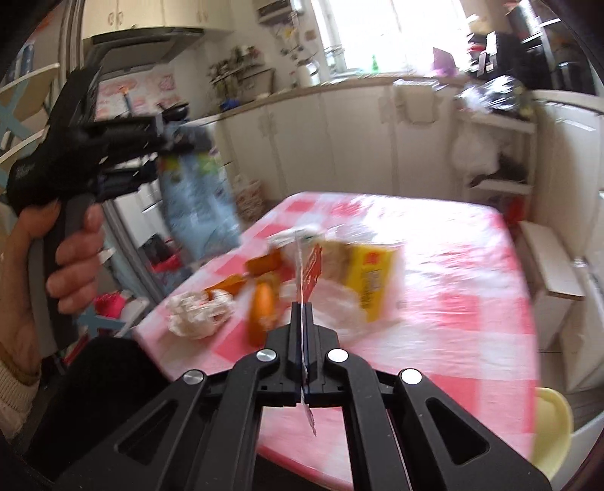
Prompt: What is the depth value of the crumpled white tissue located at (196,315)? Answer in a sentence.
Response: Along the camera's viewing axis, the crumpled white tissue located at (196,315) is 9.2 in out.

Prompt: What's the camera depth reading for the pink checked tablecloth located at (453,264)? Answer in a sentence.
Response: Measured from the camera, the pink checked tablecloth located at (453,264) is 10.7 in away.

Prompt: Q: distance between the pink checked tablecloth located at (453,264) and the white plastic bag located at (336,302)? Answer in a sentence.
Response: In the real scene, the pink checked tablecloth located at (453,264) and the white plastic bag located at (336,302) are separated by 7.2 in, point to point.

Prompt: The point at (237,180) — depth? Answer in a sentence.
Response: Looking through the camera, the point at (237,180) is about 56.6 in away.

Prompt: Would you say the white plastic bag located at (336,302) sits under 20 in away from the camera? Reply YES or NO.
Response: YES

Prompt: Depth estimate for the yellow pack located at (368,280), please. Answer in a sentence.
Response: The yellow pack located at (368,280) is at a depth of 9.4 in.

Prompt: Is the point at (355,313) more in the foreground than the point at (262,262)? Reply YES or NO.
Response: YES

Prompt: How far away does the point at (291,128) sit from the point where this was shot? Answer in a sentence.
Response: The z-distance from the camera to the point at (291,128) is 48.2 in.

